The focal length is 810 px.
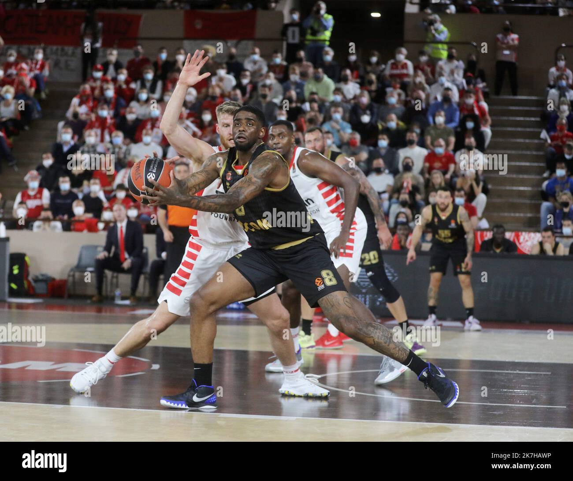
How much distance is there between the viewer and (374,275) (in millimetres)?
8617

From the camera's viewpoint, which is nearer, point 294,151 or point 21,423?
point 21,423

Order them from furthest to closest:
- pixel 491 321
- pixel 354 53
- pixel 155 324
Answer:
pixel 354 53
pixel 491 321
pixel 155 324

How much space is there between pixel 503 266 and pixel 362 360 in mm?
4791

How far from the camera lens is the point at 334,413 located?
209 inches

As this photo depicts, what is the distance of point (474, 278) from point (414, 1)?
10103 mm

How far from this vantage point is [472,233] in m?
10.7

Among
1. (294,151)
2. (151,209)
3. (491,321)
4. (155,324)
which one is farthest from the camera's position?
(151,209)

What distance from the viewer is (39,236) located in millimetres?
13891

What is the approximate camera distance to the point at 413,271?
1198 cm

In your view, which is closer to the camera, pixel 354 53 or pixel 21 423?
pixel 21 423

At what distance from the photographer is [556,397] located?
20.1ft

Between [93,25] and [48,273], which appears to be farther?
[93,25]

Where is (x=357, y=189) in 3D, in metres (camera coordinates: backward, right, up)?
(-6.69, 0.58, 0.42)

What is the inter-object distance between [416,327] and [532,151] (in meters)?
8.01

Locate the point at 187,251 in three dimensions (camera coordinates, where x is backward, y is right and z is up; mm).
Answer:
(-5980, -727, -85)

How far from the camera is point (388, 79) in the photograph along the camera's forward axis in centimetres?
1714

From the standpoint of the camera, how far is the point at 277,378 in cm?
666

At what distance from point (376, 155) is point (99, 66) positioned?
741 centimetres

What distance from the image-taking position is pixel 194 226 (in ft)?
20.1

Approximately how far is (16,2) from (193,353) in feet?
59.6

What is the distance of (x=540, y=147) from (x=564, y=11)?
3.95 meters

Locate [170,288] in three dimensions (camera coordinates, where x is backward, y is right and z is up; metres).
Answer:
(-5.82, -0.83, -0.34)
